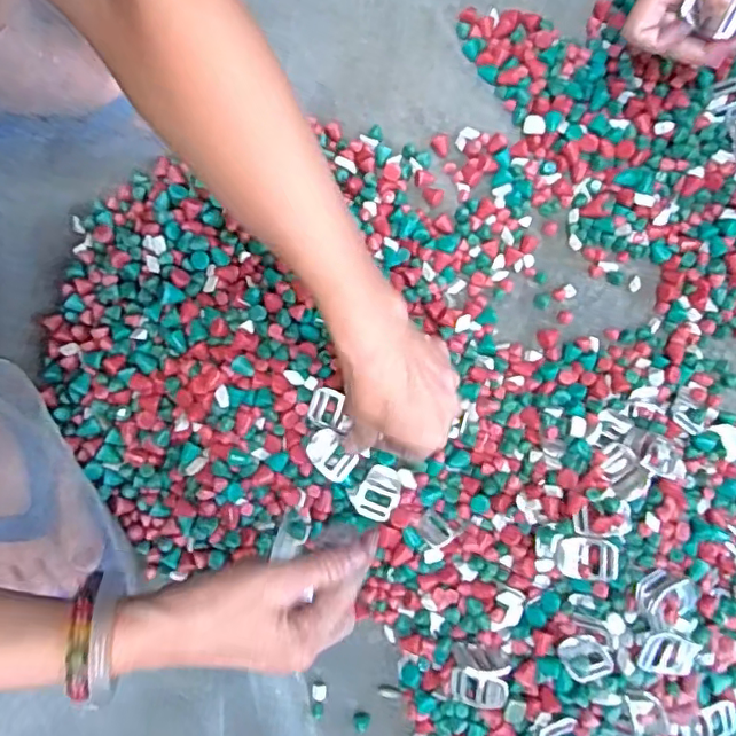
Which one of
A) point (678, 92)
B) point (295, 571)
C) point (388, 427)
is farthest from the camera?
point (678, 92)

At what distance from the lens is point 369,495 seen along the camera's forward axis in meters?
0.47

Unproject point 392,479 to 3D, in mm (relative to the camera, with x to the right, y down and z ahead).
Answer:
(18, 83, 477)

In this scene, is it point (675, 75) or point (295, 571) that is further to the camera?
point (675, 75)

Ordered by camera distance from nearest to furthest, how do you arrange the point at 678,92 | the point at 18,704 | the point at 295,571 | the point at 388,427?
the point at 295,571 < the point at 388,427 < the point at 18,704 < the point at 678,92

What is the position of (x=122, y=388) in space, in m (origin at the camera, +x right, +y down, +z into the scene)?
(-0.184, 0.015, 0.479)

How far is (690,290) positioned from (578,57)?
0.21 metres

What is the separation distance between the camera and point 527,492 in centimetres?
45.9

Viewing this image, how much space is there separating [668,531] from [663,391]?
0.11 meters

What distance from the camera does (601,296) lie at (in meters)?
0.51

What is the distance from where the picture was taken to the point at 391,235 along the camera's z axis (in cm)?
49.9

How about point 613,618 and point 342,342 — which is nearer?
point 342,342

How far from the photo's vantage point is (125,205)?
0.50 meters

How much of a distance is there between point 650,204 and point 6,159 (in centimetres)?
49.0

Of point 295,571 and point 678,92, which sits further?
point 678,92

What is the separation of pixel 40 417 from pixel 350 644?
0.27 metres

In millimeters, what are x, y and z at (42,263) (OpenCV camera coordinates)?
(-251, -81, 496)

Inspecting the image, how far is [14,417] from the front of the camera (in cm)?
43.1

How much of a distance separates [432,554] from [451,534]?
20mm

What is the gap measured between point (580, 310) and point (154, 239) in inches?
13.18

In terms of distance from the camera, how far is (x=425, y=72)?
52.4 cm

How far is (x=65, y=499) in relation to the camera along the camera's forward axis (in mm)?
435

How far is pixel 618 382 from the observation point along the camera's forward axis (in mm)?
483
